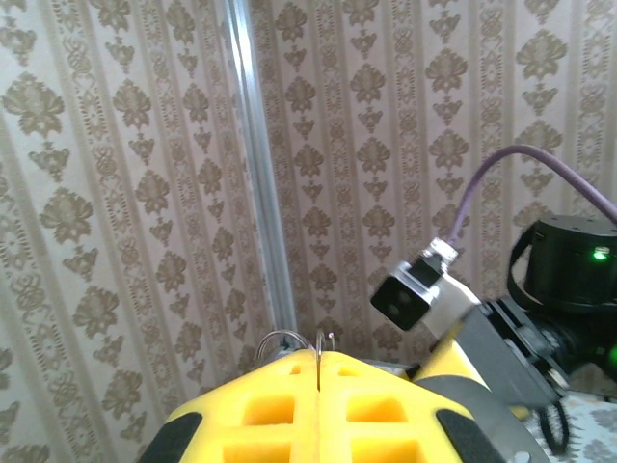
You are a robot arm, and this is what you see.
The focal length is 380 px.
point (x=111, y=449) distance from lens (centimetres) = 53.4
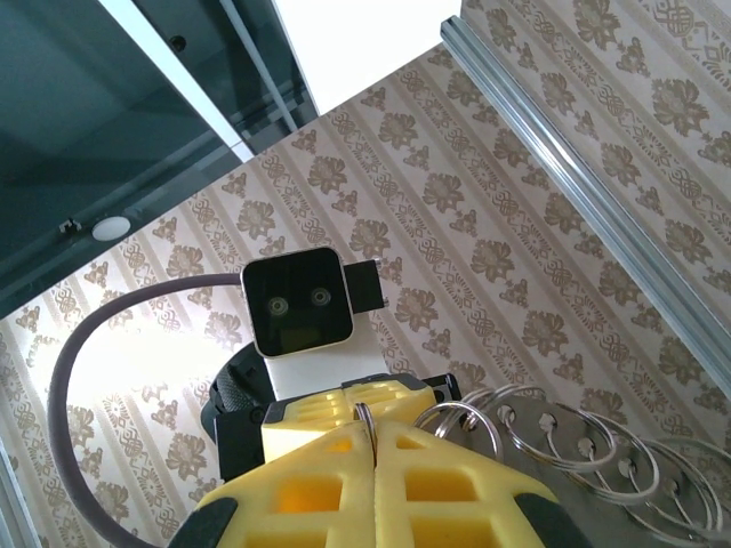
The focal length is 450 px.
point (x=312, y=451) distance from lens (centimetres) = 7.7
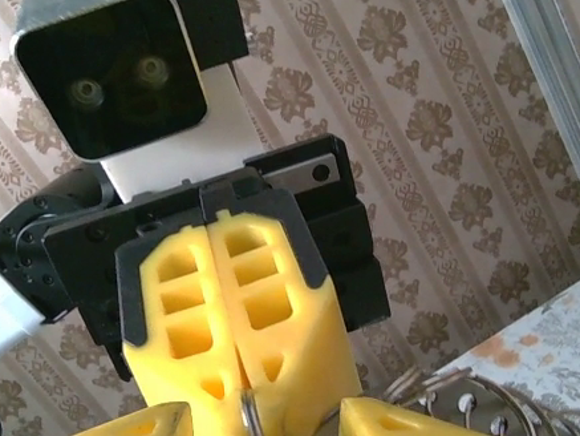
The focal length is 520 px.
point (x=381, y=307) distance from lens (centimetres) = 18.2
